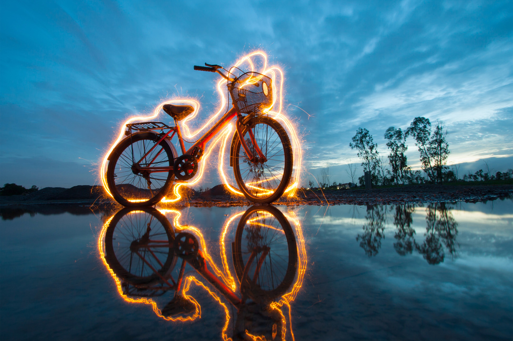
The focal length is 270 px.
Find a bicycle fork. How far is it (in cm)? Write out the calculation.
Position in the image: (252, 141)
Edges: (237, 114), (260, 161)
Span in pixels = √((260 - 237)² + (161 - 114)²) = 52 px
Actual span ≈ 41.7 cm
Distance = focal length × actual span / span in pixels = 270 × 41.7 / 52 = 216.5 cm
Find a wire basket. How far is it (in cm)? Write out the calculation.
Position in the image: (251, 92)
Edges: (231, 96), (272, 88)
Span in pixels = √((272 - 231)² + (96 - 88)²) = 42 px
Actual span ≈ 31.3 cm
Distance = focal length × actual span / span in pixels = 270 × 31.3 / 42 = 201.2 cm
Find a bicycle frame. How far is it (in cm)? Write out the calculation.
Position in the image: (204, 140)
Edges: (133, 160), (252, 131)
Span in pixels = √((252 - 133)² + (160 - 131)²) = 122 px
Actual span ≈ 106.3 cm
Distance = focal length × actual span / span in pixels = 270 × 106.3 / 122 = 235.3 cm
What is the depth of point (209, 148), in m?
2.545
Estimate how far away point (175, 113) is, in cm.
238.0
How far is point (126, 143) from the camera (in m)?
2.385
